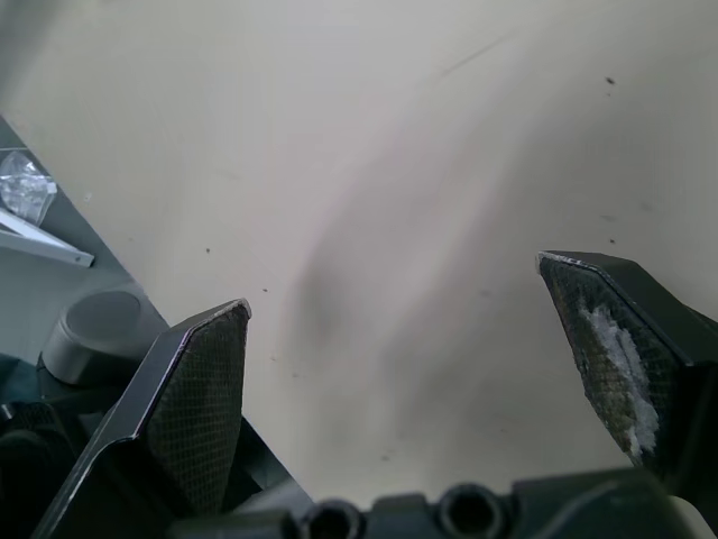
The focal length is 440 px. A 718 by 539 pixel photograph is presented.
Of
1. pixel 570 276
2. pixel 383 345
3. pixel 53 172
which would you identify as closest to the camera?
pixel 570 276

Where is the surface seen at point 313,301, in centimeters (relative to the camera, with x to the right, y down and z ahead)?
(-1.1, 0.9, 12.8)

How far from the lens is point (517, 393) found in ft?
0.32

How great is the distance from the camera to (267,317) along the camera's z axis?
13.2 cm

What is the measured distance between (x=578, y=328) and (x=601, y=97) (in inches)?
2.54

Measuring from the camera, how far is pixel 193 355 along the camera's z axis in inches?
2.93

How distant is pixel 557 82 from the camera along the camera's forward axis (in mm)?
116

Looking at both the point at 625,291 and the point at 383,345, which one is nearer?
the point at 625,291

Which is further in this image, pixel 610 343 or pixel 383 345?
pixel 383 345

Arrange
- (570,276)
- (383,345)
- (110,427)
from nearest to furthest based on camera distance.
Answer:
1. (110,427)
2. (570,276)
3. (383,345)

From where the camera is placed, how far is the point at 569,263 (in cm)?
8.4

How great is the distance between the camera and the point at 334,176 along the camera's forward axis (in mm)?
137

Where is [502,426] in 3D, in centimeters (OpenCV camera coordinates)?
(3.3, 3.5, 9.7)

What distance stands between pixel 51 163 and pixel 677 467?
0.24 metres

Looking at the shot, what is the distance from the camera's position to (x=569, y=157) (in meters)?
0.11

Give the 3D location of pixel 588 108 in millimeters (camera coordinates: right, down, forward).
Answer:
(60, -41, 112)

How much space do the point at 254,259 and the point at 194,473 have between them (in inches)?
3.14

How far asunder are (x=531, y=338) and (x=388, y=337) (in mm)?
35

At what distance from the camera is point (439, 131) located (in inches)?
4.97

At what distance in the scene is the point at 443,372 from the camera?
10.8 cm

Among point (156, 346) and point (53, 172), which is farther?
point (53, 172)

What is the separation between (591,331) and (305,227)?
84 mm

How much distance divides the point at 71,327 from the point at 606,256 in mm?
367
